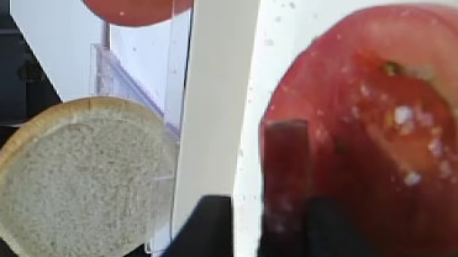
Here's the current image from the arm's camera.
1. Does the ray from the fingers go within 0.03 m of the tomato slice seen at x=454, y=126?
No.
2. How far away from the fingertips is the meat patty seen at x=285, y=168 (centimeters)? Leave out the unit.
1.9
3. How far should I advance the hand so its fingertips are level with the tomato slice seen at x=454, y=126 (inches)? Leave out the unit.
0.4
